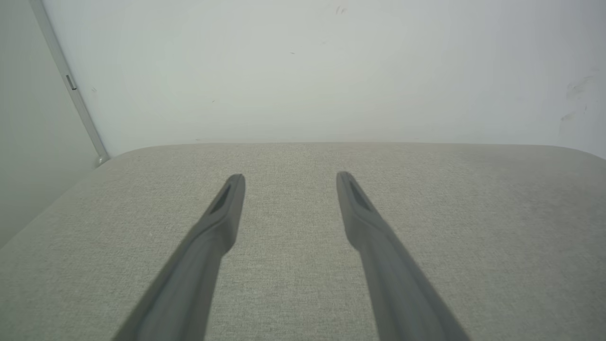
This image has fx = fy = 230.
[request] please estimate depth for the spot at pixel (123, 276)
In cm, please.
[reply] 22.1
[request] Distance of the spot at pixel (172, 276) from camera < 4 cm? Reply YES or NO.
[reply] NO.
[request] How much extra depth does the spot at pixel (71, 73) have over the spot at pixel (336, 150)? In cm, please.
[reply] 9.4
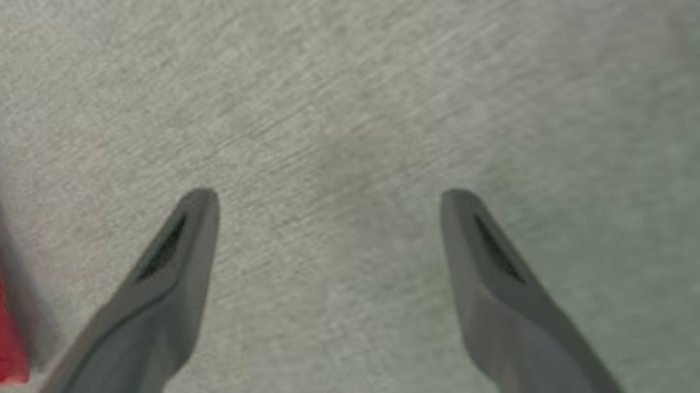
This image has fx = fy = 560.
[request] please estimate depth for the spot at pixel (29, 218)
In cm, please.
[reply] 18.0
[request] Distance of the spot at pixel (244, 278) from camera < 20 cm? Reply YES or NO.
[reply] YES.
